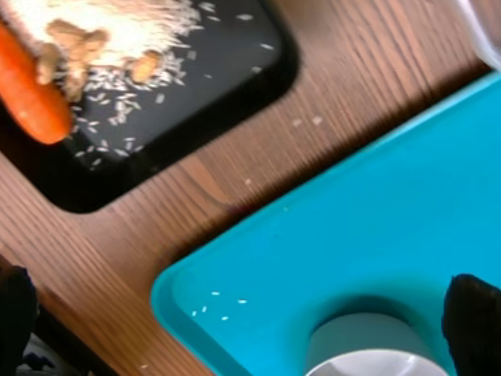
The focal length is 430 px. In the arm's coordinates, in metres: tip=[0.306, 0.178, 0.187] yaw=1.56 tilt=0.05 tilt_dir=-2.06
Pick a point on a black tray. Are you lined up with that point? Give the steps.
Black tray: at (237, 76)
Where the gripper would land: (254, 63)
Offset right in the picture ≈ -0.011 m
Offset up in the picture ≈ -0.009 m
Picture right, in the arm's axes = (cos(yaw), sin(yaw)) = (cos(1.56), sin(1.56)) = (0.011, 1.000)
Picture up, in the arm's axes = (-sin(yaw), cos(yaw)) = (-1.000, 0.011)
Move = offset right * picture right + offset up * picture up = -0.011 * (0.011, 1.000) + (-0.009) * (-1.000, 0.011) = (0.009, -0.011) m
Target = tip + move = (0.306, 0.178) + (0.009, -0.011) = (0.315, 0.167) m
Length of the move = sqrt(0.009^2 + (-0.011)^2) = 0.014 m
Lined up (within 0.02 m)? 0.014 < 0.02, so yes
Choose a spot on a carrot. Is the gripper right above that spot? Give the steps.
Carrot: at (33, 101)
Where the gripper would land: (254, 63)
Offset right in the picture ≈ -0.132 m
Offset up in the picture ≈ -0.019 m
Picture right, in the arm's axes = (cos(yaw), sin(yaw)) = (cos(1.56), sin(1.56)) = (0.011, 1.000)
Picture up, in the arm's axes = (-sin(yaw), cos(yaw)) = (-1.000, 0.011)
Move = offset right * picture right + offset up * picture up = -0.132 * (0.011, 1.000) + (-0.019) * (-1.000, 0.011) = (0.018, -0.132) m
Target = tip + move = (0.306, 0.178) + (0.018, -0.132) = (0.324, 0.046) m
Length of the move = sqrt(0.018^2 + (-0.132)^2) = 0.133 m
Lined up (within 0.02 m)? 0.133 >= 0.02, so no
